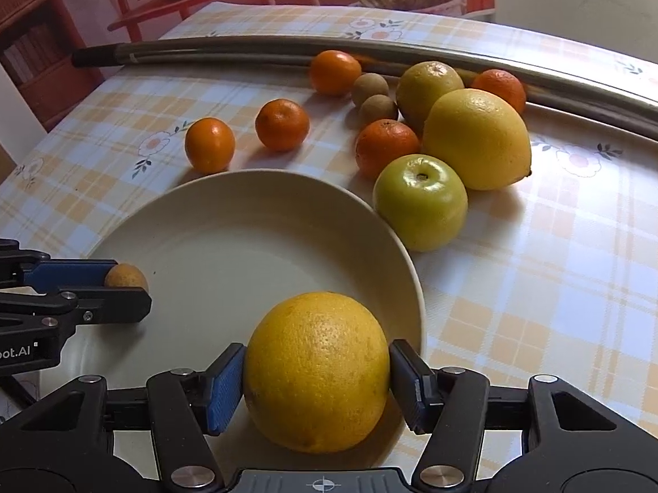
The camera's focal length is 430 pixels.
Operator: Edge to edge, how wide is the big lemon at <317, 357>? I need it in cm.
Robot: 4.4 centimetres
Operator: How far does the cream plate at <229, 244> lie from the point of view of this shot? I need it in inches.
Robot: 9.2 inches
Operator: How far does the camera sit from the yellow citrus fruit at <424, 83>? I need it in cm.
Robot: 24.0 centimetres
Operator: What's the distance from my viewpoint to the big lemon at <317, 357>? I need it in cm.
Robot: 11.7 centimetres
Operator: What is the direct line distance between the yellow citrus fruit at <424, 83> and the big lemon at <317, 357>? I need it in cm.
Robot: 19.3 centimetres
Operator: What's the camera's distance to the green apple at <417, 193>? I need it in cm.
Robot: 18.7 centimetres
